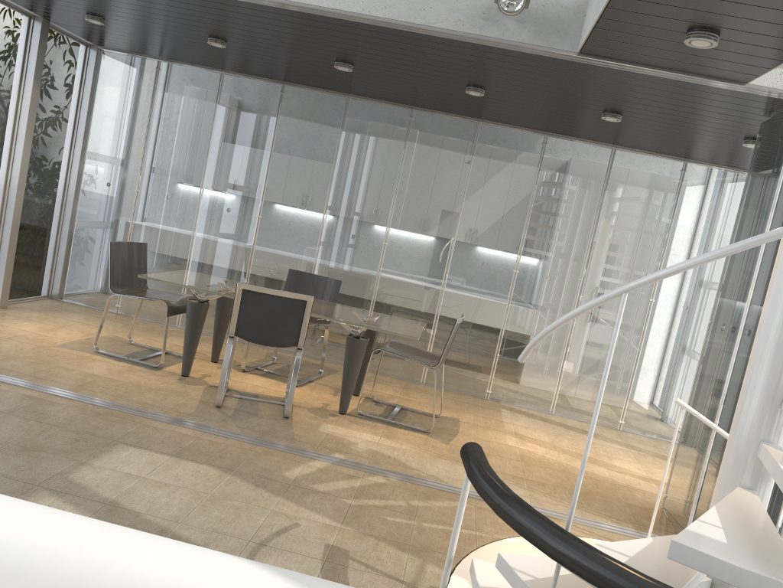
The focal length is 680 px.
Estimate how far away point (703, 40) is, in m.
3.187
